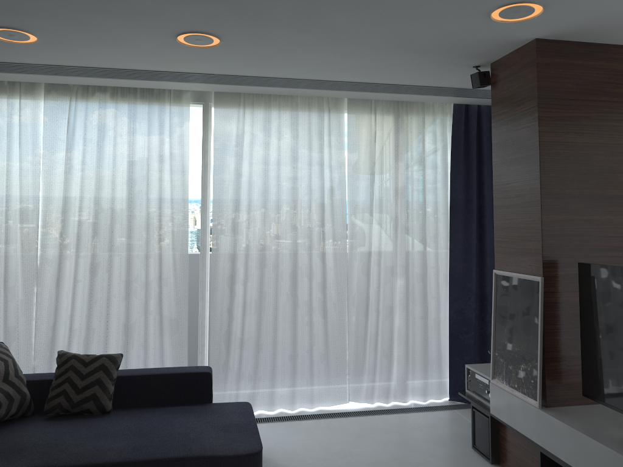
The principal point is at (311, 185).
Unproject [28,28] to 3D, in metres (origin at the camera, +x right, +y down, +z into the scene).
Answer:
(-1.55, -0.86, 2.93)

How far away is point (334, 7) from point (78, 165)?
2.59 m

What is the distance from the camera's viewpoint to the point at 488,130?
15.8ft

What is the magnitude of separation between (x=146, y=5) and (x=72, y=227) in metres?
2.20

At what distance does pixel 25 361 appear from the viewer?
3.99 meters

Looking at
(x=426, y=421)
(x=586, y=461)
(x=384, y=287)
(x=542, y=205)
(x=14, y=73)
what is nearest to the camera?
(x=586, y=461)

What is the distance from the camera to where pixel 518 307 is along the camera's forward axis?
315 centimetres

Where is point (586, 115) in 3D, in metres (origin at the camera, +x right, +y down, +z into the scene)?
(1.58, -0.40, 3.08)

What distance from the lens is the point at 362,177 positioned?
181 inches

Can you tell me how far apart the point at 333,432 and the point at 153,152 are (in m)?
2.52

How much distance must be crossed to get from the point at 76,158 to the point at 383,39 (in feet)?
8.46

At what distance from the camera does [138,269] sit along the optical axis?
4.22 meters

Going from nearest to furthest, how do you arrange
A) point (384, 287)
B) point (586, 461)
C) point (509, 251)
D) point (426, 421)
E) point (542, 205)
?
point (586, 461) < point (542, 205) < point (509, 251) < point (426, 421) < point (384, 287)

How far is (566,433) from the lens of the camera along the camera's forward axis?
266 centimetres

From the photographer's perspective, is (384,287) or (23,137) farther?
(384,287)

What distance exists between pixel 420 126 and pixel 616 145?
69.6 inches

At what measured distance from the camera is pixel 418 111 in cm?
467

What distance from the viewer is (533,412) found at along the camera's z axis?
9.60ft

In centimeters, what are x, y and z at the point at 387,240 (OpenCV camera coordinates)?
(65, 47, 459)

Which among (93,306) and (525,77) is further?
(93,306)

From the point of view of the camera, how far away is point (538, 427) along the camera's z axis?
9.47ft

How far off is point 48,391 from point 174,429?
38.1 inches

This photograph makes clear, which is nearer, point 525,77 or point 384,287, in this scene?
point 525,77
